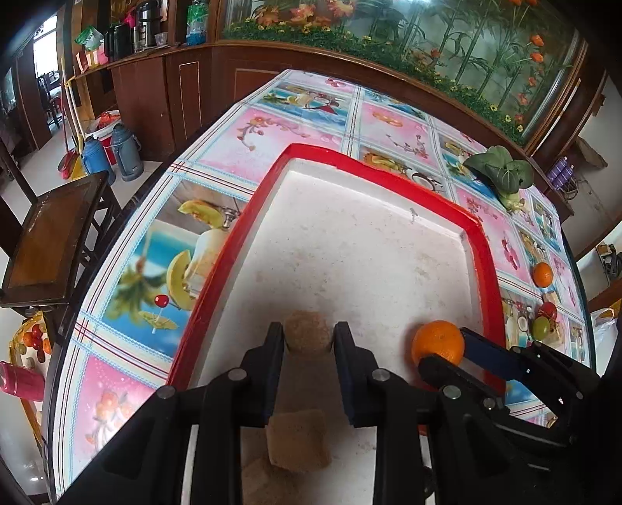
Could you tell me the width of the round brown fruit? Reply in plain English.
I'd estimate 2.2 cm.
Let me know the depth of the red-rimmed white tray. Reply in plain English.
Estimated at 18.6 cm.
